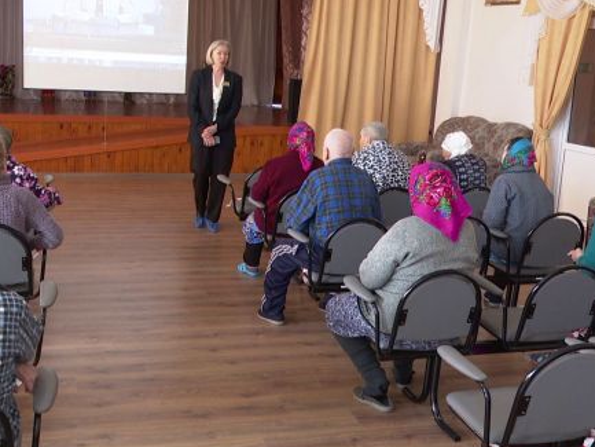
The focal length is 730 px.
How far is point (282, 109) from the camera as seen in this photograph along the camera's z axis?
1172 cm

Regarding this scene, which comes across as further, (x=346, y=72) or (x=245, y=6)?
(x=245, y=6)

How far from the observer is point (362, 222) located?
3.72m

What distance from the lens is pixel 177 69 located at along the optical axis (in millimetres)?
8955

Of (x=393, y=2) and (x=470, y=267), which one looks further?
(x=393, y=2)

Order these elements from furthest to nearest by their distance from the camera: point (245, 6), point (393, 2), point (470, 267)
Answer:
1. point (245, 6)
2. point (393, 2)
3. point (470, 267)

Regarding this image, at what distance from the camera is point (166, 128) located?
29.6 ft

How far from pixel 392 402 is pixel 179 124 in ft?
20.5

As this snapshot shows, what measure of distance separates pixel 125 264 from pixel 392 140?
4993 millimetres

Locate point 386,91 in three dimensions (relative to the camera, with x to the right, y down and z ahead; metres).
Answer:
(1.11, -1.65, 9.14)

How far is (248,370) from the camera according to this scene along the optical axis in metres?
3.75

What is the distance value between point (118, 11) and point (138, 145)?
64.0 inches

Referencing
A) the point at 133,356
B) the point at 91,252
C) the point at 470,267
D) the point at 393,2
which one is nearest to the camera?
the point at 470,267

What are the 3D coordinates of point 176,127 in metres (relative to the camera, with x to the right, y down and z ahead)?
(-1.53, -1.22, 9.07)

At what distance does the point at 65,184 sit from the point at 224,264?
3031 mm

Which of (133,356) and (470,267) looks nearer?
(470,267)

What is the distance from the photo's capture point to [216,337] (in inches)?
163

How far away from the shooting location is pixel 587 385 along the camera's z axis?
7.66ft

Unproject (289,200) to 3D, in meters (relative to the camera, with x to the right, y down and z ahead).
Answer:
(-0.05, -0.15, 4.58)

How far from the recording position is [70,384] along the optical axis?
342 centimetres

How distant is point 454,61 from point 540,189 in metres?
4.86

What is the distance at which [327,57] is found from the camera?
8.81 m

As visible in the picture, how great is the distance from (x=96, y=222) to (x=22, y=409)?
3.36m
